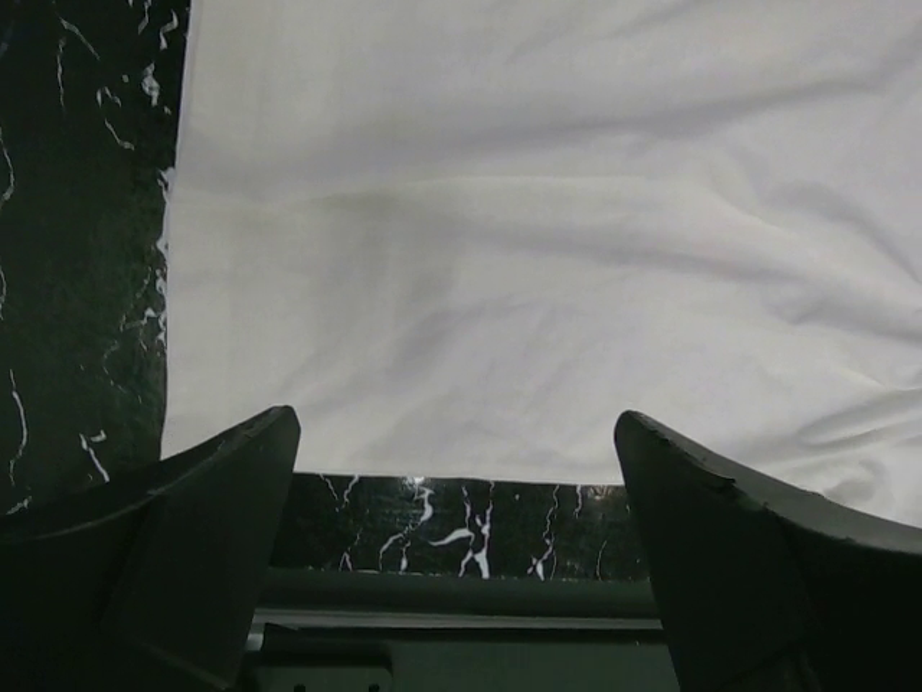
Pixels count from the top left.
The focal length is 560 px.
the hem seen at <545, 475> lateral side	right
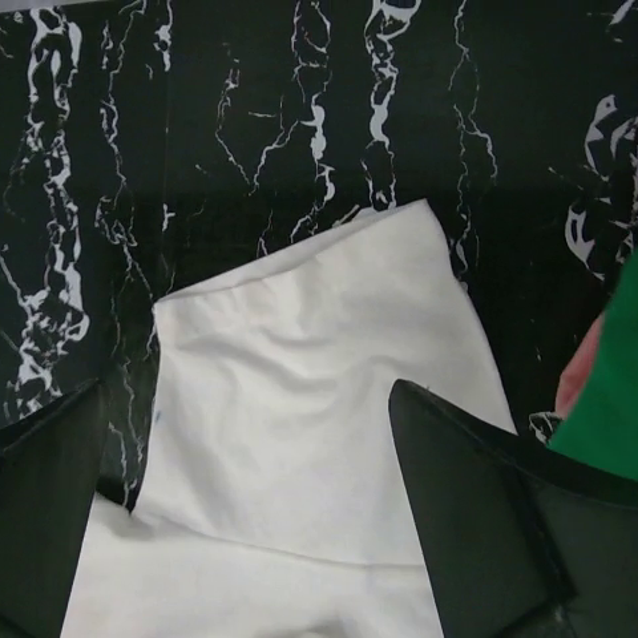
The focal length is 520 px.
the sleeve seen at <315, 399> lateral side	right
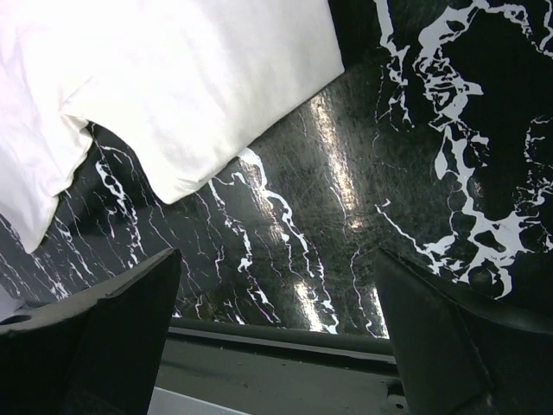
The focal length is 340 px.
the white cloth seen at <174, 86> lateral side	left
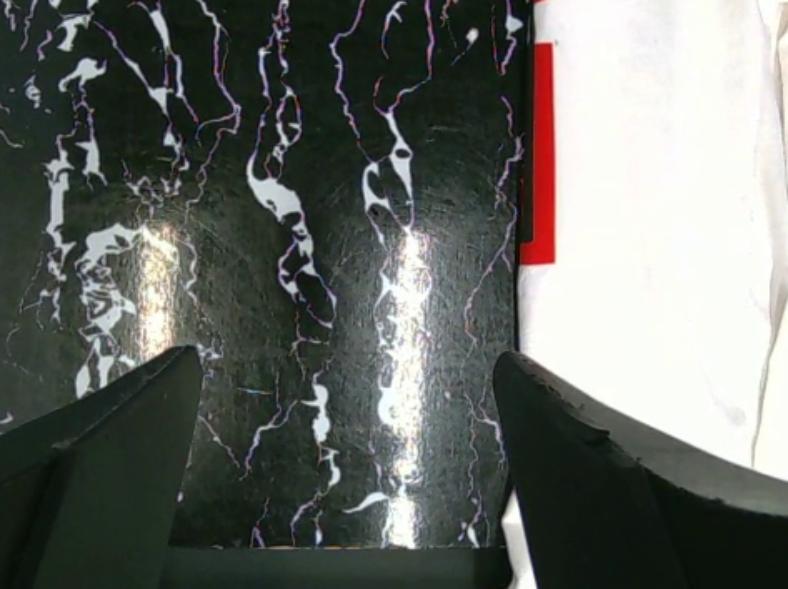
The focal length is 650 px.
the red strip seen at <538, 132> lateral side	right
